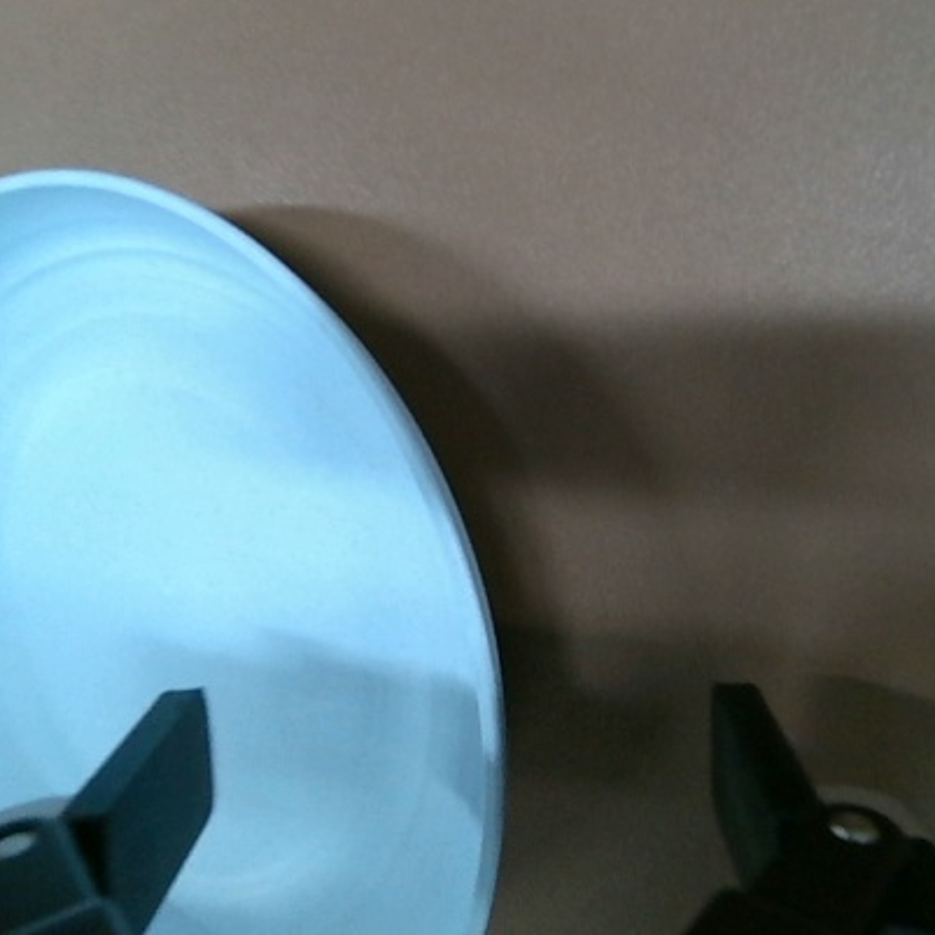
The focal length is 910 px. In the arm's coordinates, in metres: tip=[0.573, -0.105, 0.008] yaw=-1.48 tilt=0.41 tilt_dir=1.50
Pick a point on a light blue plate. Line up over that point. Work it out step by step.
Light blue plate: at (103, 469)
Going straight down, the gripper lands at: (487, 685)
Error right in the image ≈ -0.099 m
Error up in the image ≈ 0.037 m
Image right, in the arm's axes = (cos(yaw), sin(yaw)) = (cos(-1.48), sin(-1.48)) = (0.091, -0.996)
Image up, in the arm's axes = (-sin(yaw), cos(yaw)) = (0.996, 0.091)
Move = error right * image right + error up * image up = -0.099 * (0.091, -0.996) + 0.037 * (0.996, 0.091) = (0.028, 0.102) m
Target = tip + move = (0.573, -0.105) + (0.028, 0.102) = (0.601, -0.003) m
Distance to move = sqrt(0.028^2 + 0.102^2) = 0.106 m
Lined up already (within 0.02 m)? 0.106 >= 0.02, so no
